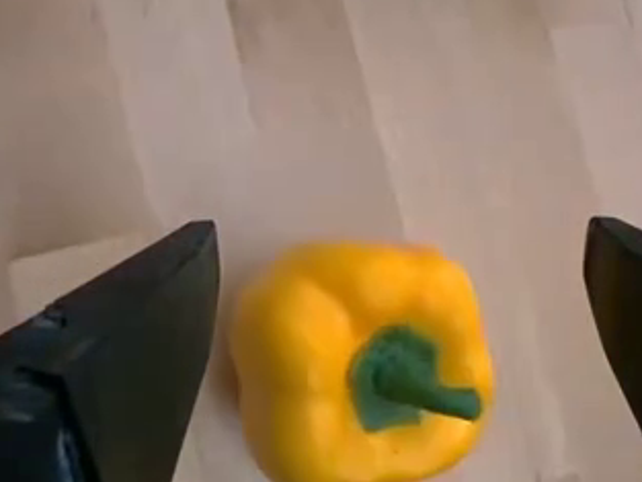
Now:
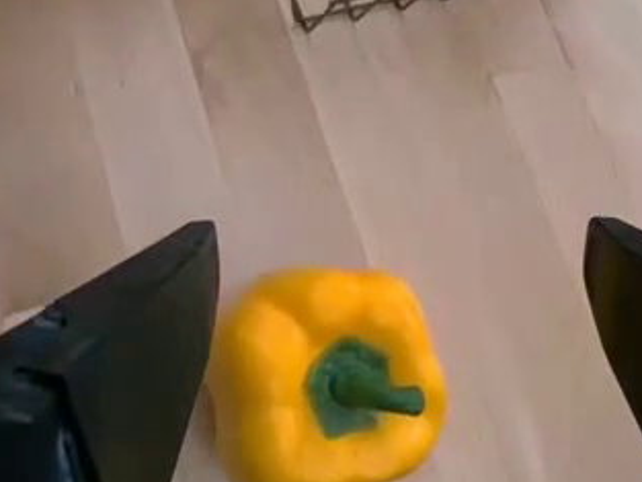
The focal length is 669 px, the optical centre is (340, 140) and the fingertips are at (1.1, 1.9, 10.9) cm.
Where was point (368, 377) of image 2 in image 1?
[415, 370]
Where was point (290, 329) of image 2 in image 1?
[333, 313]
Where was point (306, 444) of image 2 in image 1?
[344, 439]
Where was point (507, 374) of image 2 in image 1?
[537, 352]
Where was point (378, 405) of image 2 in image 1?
[425, 403]
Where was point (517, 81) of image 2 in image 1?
[575, 35]
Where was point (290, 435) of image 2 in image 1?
[328, 430]
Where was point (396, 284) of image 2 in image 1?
[450, 267]
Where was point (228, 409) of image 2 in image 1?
[259, 394]
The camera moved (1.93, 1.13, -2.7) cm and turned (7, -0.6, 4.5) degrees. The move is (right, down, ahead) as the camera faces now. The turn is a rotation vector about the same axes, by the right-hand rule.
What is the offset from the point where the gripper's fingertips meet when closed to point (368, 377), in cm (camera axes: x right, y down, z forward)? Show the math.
Match in image 1: (415, 370)
Lens distortion: small
Without the rotation = (415, 370) rotated by (-7, 0.6, -4.5) degrees = (448, 459)
Parallax in y = 459 - 377 = 82 px
Pixels from centre = 459 - 140 = 319 px
Depth = (focal length · move down - pixels from centre · move ahead) / parallax = (669 · 1.13 - 319 · (-2.7)) / 82 = (755.97 - (-861.3)) / 82 = 1617.27 / 82 = 19.7 cm
Right of the camera = (x - centre x) · depth / focal length = (368 - 340) · 19.7 / 669 = 0.8 cm
Down from the camera = (y - centre y) · depth / focal length = (377 - 140) · 19.7 / 669 = 7.0 cm
From the fingertips = (right, down, depth) - fingertips = (0.8, 7.0, 19.7) - (1.1, 1.9, 10.9) = (-0.3, 5.1, 8.8) cm
Between the fingers? no
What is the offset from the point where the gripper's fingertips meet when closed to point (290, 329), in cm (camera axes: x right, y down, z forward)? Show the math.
Match in image 1: (333, 313)
Lens distortion: small
Without the rotation = (333, 313) rotated by (-7, 0.6, -4.5) degrees = (357, 403)
Parallax in y = 403 - 329 = 74 px
Pixels from centre = 403 - 140 = 263 px
Depth = (focal length · move down - pixels from centre · move ahead) / parallax = (669 · 1.13 - 263 · (-2.7)) / 74 = (755.97 - (-710.1)) / 74 = 1466.07 / 74 = 19.8 cm
Right of the camera = (x - centre x) · depth / focal length = (290 - 340) · 19.8 / 669 = -1.5 cm
Down from the camera = (y - centre y) · depth / focal length = (329 - 140) · 19.8 / 669 = 5.6 cm
From the fingertips = (right, down, depth) - fingertips = (-1.5, 5.6, 19.8) - (1.1, 1.9, 10.9) = (-2.6, 3.7, 8.9) cm
Between the fingers? no
